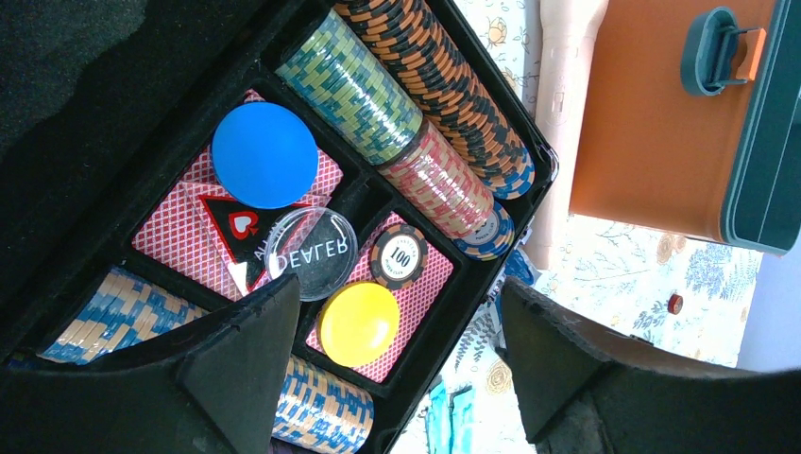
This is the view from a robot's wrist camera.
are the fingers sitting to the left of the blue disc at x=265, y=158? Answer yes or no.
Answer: no
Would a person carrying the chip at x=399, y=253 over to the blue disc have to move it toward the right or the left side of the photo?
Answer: left
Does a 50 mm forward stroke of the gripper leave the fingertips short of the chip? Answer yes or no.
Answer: yes
